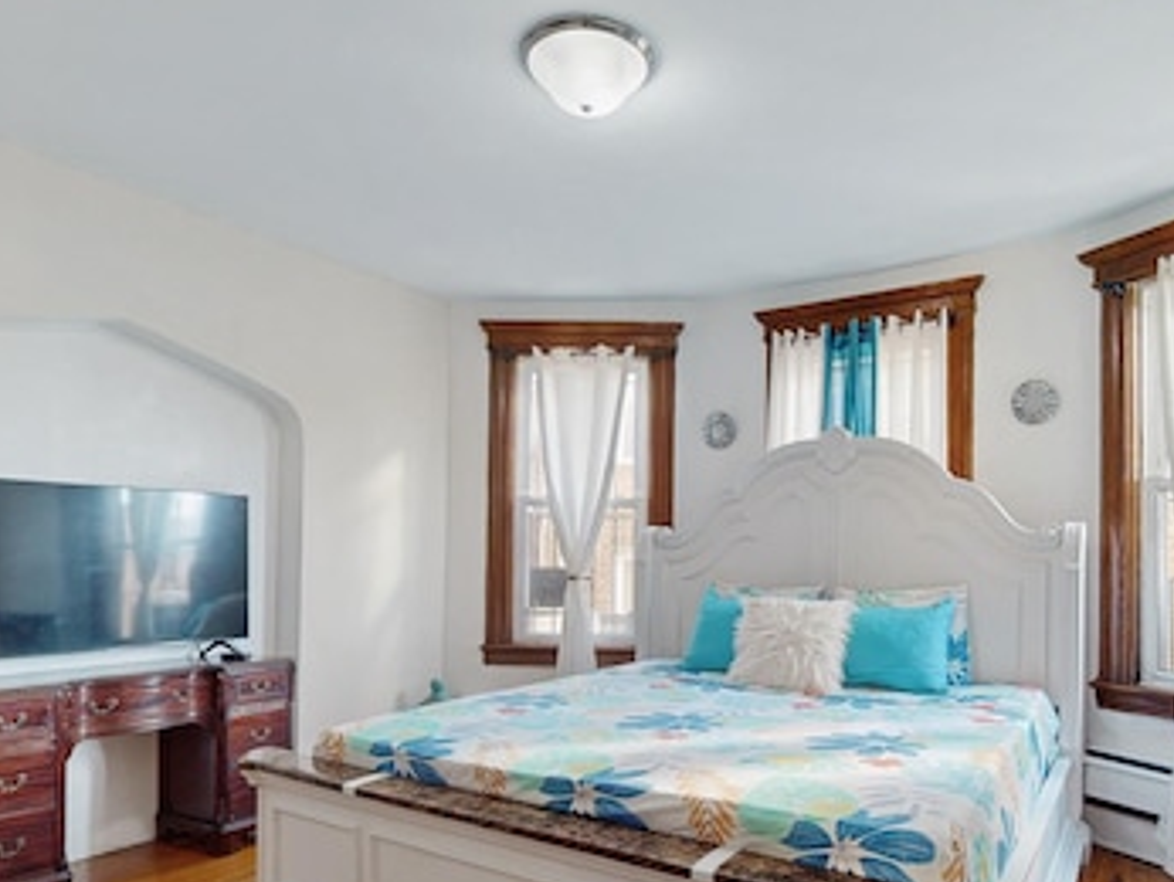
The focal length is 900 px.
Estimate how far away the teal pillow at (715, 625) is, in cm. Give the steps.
Opposite edges: (718, 588), (697, 672)
True size ≈ 36.9 cm
Size in pixels = sqrt((718 - 697)^2 + (672 - 588)^2) = 87 px
Distance from the camera = focal length * true size / size in pixels = 900 * 36.9 / 87 = 381.7 cm
